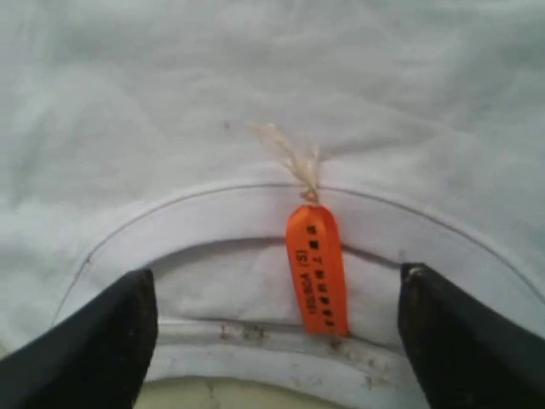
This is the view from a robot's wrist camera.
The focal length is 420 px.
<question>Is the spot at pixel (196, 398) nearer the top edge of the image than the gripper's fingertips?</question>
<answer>no</answer>
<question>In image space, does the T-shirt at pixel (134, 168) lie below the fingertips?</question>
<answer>no</answer>
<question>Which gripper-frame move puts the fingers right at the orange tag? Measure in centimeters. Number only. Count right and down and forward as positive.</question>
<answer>+1.2, -0.5, +1.5</answer>
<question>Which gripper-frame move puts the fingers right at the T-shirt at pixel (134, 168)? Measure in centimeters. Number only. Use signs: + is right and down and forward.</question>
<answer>-5.3, -2.2, +5.1</answer>
